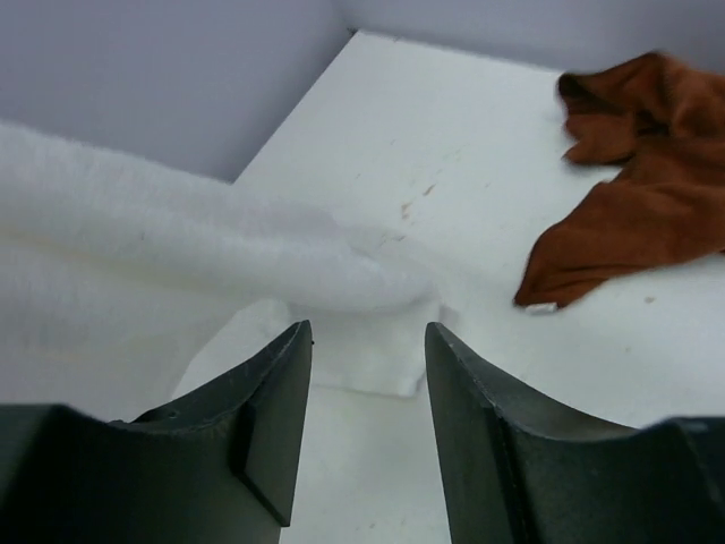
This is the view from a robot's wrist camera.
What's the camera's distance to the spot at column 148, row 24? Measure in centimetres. 55.2 cm
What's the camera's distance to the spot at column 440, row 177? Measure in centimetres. 52.5 cm
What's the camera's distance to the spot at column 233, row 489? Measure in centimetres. 6.7 cm
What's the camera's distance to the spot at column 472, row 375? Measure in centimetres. 9.6 cm
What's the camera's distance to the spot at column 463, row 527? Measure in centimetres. 9.0 cm
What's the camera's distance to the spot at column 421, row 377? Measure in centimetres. 43.4 cm
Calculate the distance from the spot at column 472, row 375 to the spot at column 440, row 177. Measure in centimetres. 45.6 cm
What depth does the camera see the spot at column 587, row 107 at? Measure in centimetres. 44.4 cm
